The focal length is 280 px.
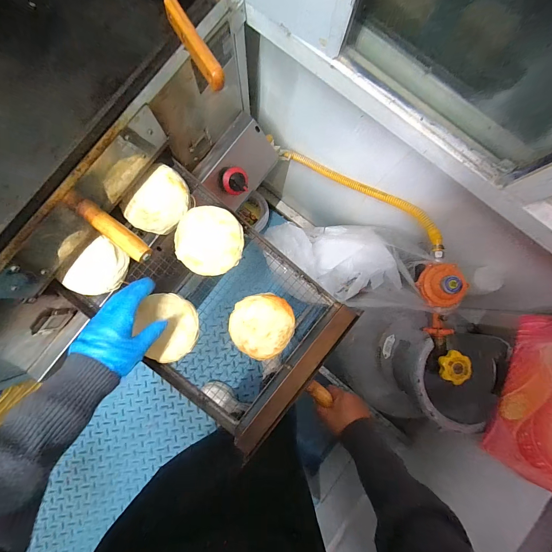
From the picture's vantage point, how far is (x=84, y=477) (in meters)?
1.069

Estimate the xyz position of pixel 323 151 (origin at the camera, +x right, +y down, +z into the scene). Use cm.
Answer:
(11.5, -30.3, 68.5)

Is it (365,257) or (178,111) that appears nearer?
(178,111)

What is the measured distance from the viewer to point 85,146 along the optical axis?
1.063 feet

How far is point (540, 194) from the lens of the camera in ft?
1.191

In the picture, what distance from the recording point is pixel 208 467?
1.655ft

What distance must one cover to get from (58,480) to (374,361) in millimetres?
1259

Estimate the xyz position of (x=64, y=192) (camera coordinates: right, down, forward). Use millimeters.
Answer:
(-254, -100, 338)

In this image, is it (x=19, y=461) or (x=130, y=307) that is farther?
(x=130, y=307)

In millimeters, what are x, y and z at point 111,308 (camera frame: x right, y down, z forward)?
(-212, 43, 363)

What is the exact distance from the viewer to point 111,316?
1.174 feet

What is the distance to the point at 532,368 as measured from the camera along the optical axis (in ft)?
1.387

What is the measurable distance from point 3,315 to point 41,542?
120.0cm

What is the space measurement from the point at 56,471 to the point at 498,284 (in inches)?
60.36

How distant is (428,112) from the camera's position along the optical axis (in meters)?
0.406

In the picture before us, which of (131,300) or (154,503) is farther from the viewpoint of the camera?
(154,503)

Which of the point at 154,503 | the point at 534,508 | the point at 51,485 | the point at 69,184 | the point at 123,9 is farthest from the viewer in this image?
the point at 51,485

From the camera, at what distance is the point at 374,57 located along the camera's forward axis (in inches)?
16.10

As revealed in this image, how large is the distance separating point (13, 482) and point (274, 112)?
0.738m

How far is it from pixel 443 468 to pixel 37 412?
83.4cm

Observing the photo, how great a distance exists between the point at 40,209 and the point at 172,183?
0.195 m

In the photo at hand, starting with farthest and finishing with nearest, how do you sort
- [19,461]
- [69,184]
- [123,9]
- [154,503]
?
[154,503] > [123,9] > [69,184] > [19,461]

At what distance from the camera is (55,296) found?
1.454ft
